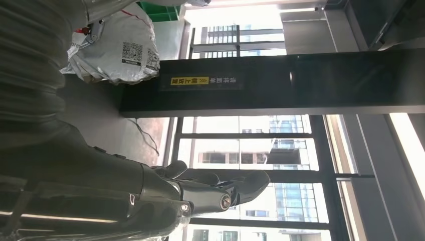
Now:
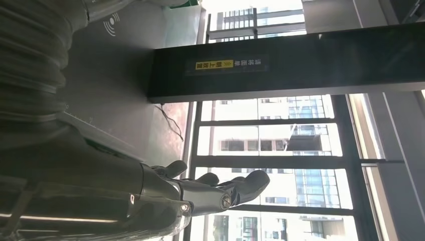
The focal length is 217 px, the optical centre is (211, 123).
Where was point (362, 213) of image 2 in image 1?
[337, 227]
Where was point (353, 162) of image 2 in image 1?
[329, 176]
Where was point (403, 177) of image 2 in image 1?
[374, 192]
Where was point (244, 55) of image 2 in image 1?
[220, 73]
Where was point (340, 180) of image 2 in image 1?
[317, 193]
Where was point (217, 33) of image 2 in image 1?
[201, 46]
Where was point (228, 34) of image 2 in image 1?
[211, 48]
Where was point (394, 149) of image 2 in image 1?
[366, 164]
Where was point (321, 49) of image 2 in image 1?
[295, 71]
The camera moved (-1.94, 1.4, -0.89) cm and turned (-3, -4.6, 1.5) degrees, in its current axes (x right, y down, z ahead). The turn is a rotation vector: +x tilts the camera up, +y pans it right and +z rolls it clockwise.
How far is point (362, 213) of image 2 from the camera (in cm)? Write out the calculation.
Match in image 1: (337, 227)
Lens distortion: small
Corrected for the turn = (337, 227) rotated by (3, 4.6, -1.5) degrees = (361, 215)
Parallax in y = 215 - 213 = 2 px, too small to triangulate
Depth by eye ≈ 259.2 cm
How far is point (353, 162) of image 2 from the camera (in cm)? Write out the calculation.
Match in image 1: (329, 176)
Lens distortion: small
Corrected for the turn = (329, 176) rotated by (3, 4.6, -1.5) degrees = (352, 163)
Parallax in x = 352 - 353 = -1 px, too small to triangulate
Depth by eye ≈ 283.4 cm
